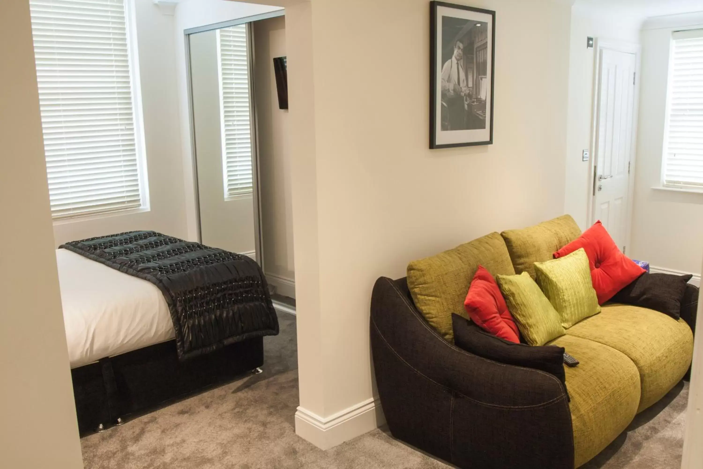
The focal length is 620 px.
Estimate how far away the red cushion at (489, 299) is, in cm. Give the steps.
Edges: (479, 265), (516, 343)
Real span ≈ 38.6 cm
Span in pixels = √((516 - 479)² + (343 - 265)²) = 86 px
Distance from the camera = focal length × real span / span in pixels = 620 × 38.6 / 86 = 278.3 cm
